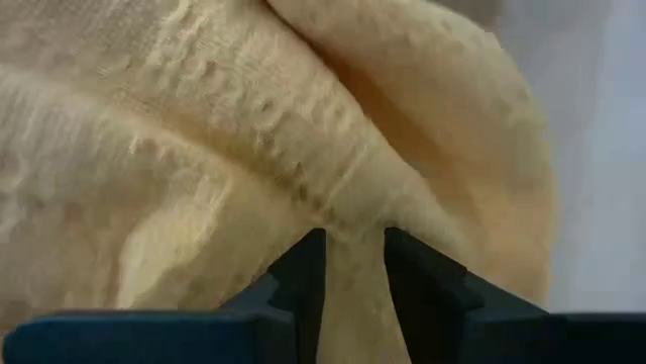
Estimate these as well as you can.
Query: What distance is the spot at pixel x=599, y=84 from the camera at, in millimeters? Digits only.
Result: 161
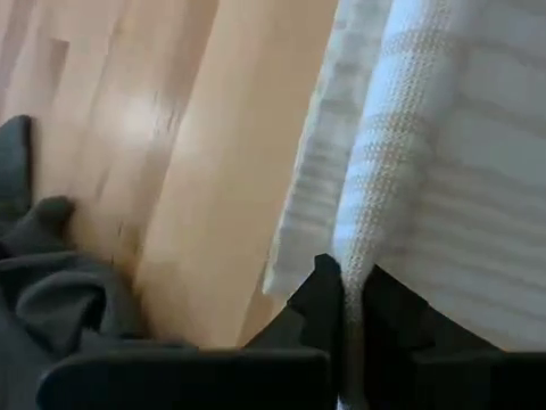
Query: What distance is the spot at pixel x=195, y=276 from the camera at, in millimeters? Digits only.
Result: 248
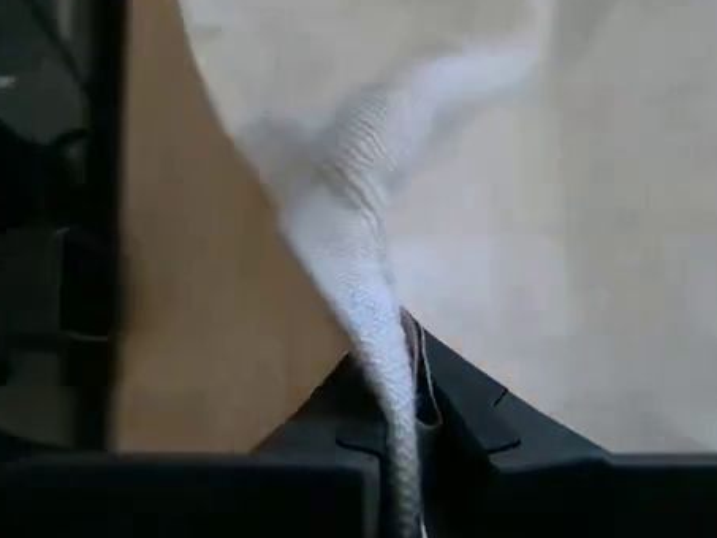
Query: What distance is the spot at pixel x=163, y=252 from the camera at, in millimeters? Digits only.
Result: 239
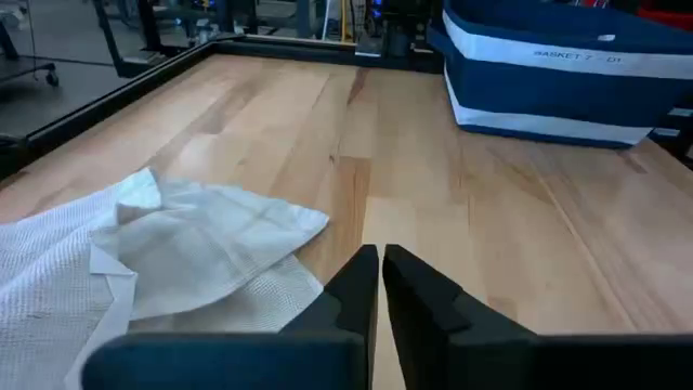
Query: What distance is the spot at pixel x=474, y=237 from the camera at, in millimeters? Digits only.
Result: 320
